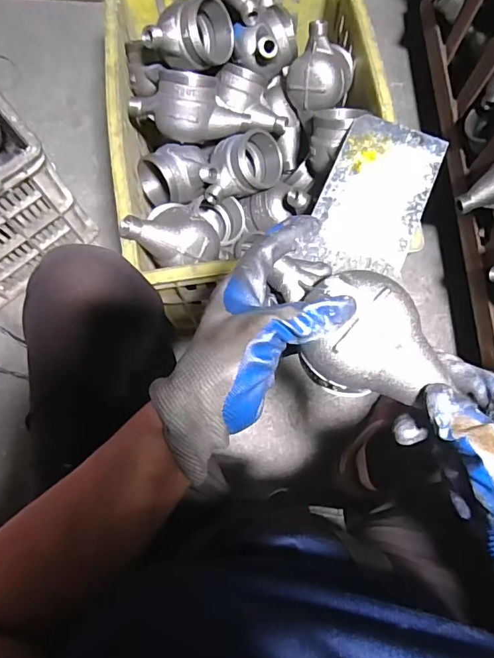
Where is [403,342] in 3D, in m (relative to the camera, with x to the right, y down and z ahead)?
(0.097, 0.008, 0.281)

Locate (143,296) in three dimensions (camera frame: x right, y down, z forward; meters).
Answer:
(-0.097, -0.030, 0.423)

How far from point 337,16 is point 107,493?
740 millimetres

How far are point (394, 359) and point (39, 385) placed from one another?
288 millimetres

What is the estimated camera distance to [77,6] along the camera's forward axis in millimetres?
970

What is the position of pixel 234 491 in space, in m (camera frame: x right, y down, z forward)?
(-0.021, 0.270, 0.757)

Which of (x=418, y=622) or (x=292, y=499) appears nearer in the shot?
(x=418, y=622)

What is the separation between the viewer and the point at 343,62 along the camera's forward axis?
641mm

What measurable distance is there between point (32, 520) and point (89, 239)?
26.67 inches

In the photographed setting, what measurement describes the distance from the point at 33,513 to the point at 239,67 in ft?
1.960

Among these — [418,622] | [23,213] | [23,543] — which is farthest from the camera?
[23,213]

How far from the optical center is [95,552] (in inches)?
10.04

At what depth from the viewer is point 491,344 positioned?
68.8cm

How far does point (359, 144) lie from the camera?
560mm

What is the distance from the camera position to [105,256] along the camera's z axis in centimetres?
39.0

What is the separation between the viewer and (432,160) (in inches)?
21.79

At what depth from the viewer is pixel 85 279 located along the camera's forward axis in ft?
1.218

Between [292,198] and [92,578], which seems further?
[292,198]

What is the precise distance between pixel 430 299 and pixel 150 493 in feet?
2.346

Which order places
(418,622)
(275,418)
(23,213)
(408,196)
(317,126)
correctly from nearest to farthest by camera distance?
1. (418,622)
2. (408,196)
3. (317,126)
4. (23,213)
5. (275,418)

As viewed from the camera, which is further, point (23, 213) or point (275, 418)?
point (275, 418)

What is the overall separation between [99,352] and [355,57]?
569 mm

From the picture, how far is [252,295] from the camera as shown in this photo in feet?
0.973
